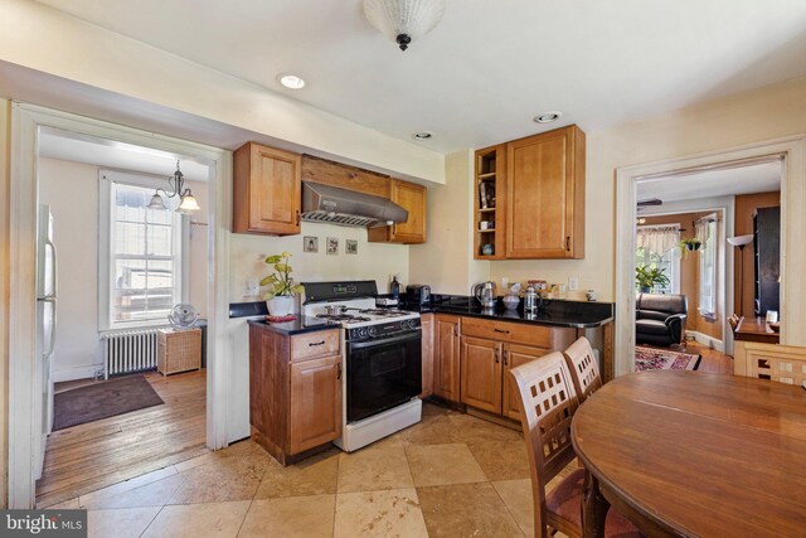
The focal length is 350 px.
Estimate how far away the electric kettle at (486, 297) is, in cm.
335.7
